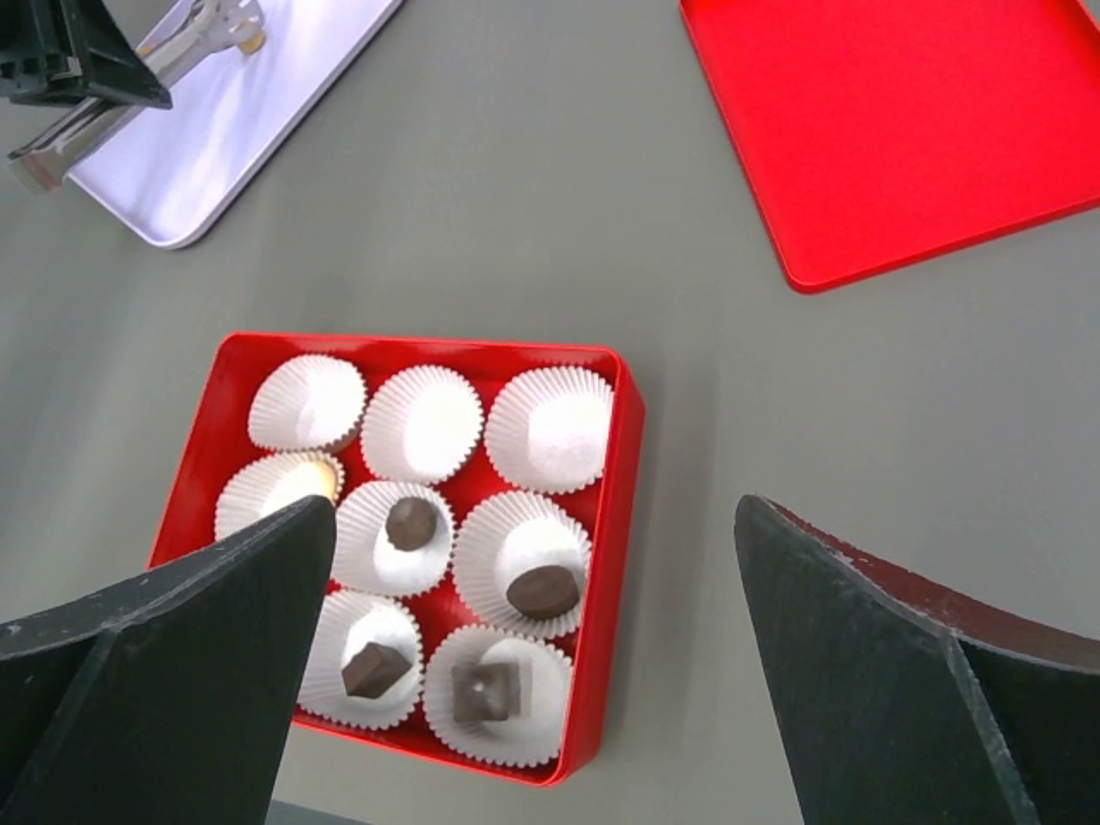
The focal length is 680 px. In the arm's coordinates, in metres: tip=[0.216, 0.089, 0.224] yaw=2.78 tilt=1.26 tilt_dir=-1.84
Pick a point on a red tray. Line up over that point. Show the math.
Red tray: pixel (219, 447)
Where the gripper would land: (656, 608)
Gap right in the picture ≈ -0.250 m
Gap up in the picture ≈ 0.095 m
Picture right, in the arm's axes = (cos(yaw), sin(yaw)) = (cos(2.78), sin(2.78)) = (-0.935, 0.354)
Picture up, in the arm's axes = (-sin(yaw), cos(yaw)) = (-0.354, -0.935)
Move = gap right * picture right + gap up * picture up = -0.250 * (-0.935, 0.354) + 0.095 * (-0.354, -0.935) = (0.200, -0.177) m
New position = tip + move = (0.216, 0.089) + (0.200, -0.177) = (0.416, -0.088) m
Distance to move = sqrt(0.200^2 + (-0.177)^2) = 0.267 m
Lined up before moving (within 0.02 m)? 0.267 >= 0.02, so no
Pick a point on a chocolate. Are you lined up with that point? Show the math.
Chocolate: pixel (543, 593)
Where the gripper would land: (656, 608)
Gap right in the picture ≈ -0.054 m
Gap up in the picture ≈ 0.007 m
Picture right, in the arm's axes = (cos(yaw), sin(yaw)) = (cos(2.78), sin(2.78)) = (-0.935, 0.354)
Picture up, in the arm's axes = (-sin(yaw), cos(yaw)) = (-0.354, -0.935)
Move = gap right * picture right + gap up * picture up = -0.054 * (-0.935, 0.354) + 0.007 * (-0.354, -0.935) = (0.048, -0.026) m
New position = tip + move = (0.216, 0.089) + (0.048, -0.026) = (0.264, 0.063) m
Distance to move = sqrt(0.048^2 + (-0.026)^2) = 0.055 m
Lined up (within 0.02 m)? 0.055 >= 0.02, so no
